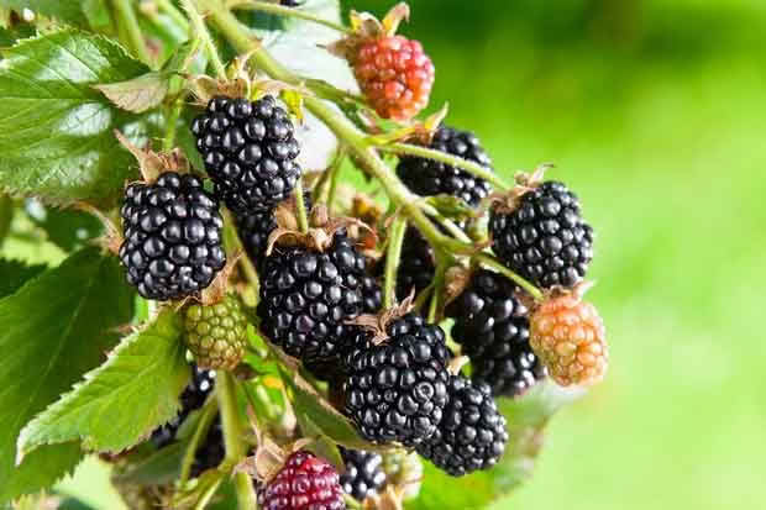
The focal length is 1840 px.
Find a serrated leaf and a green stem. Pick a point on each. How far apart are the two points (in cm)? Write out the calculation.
Serrated leaf: pixel (119, 394), depth ≈ 37.7 cm
Green stem: pixel (446, 161), depth ≈ 39.8 cm
Difference across the image ≈ 8.4 cm
Depth difference = 39.8 - 37.7 = 2.1 cm
Total distance = sqrt(difference across the image^2 + depth difference^2) = sqrt(8.4^2 + 2.1^2) = 8.7 cm
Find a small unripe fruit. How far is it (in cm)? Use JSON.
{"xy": [570, 340], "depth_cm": 38.9}
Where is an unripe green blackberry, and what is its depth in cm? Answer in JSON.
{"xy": [216, 334], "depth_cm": 37.9}
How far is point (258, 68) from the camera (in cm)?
40.0
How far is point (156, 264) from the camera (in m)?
0.367
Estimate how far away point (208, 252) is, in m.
0.370
